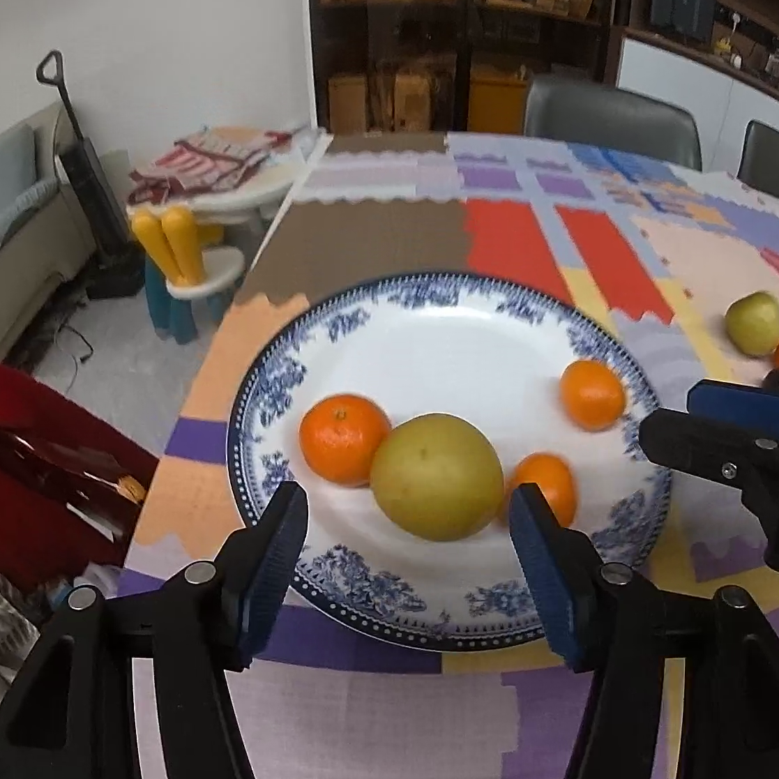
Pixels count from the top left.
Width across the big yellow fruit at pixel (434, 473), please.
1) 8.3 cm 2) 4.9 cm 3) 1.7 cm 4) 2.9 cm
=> 2
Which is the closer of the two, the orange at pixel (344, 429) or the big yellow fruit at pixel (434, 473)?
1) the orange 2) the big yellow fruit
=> 2
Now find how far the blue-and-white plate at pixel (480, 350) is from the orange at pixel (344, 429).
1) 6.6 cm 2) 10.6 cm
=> 2
